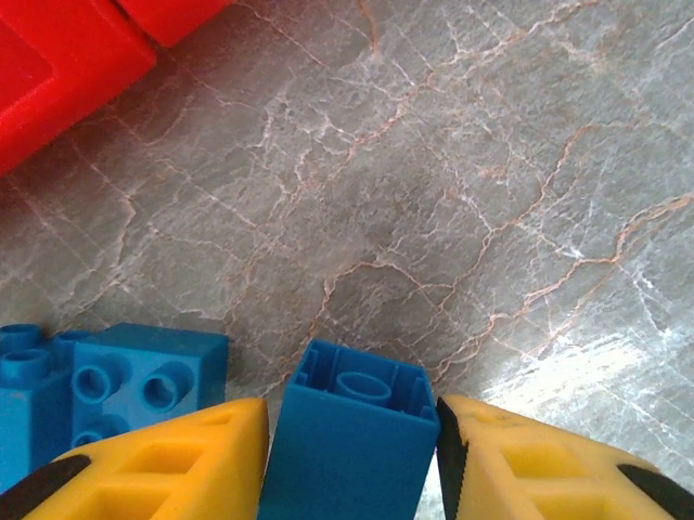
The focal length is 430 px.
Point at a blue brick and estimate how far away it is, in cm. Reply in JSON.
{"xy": [352, 460], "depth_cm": 8.3}
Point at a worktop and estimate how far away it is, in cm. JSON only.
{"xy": [455, 195], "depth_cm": 10.8}
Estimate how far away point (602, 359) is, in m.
0.110
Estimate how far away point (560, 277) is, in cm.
10.8
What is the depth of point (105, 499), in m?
0.059
